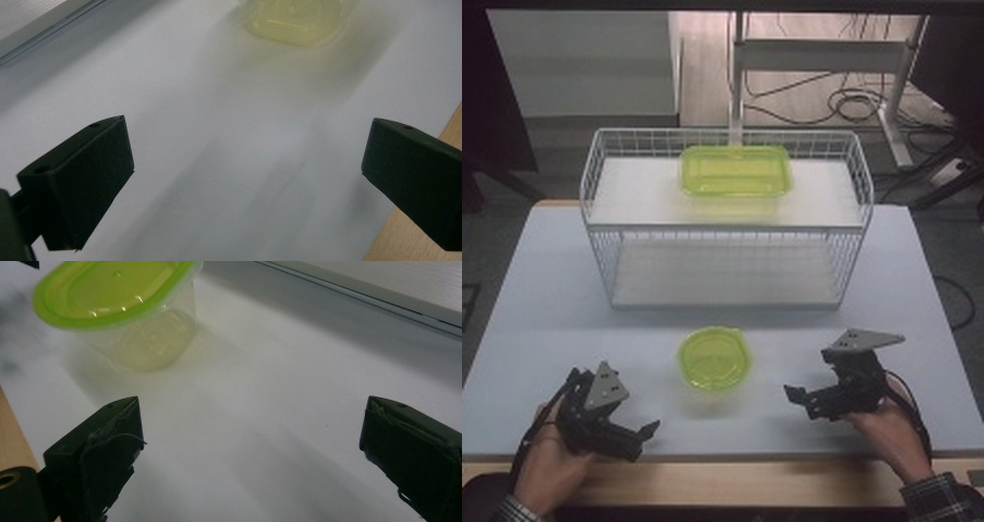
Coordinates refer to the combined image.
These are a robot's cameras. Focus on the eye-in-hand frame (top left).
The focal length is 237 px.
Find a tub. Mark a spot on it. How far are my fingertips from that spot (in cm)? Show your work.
Where the fingertips would meet: pixel (251, 134), depth ≈ 11.2 cm
Tub: pixel (296, 18), depth ≈ 17.3 cm
Ahead = object depth - fingertip depth = 17.3 - 11.2 = 6.1 cm
Right of the fingertips ≈ 3.8 cm
Down from the fingertips ≈ -8.4 cm
Total distance = √(ahead² + right² + down²) = √(6.1² + 3.8² + (-8.4)²) = 11.1 cm
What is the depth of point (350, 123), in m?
0.133
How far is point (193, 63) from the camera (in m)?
0.160
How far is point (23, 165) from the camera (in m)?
0.134
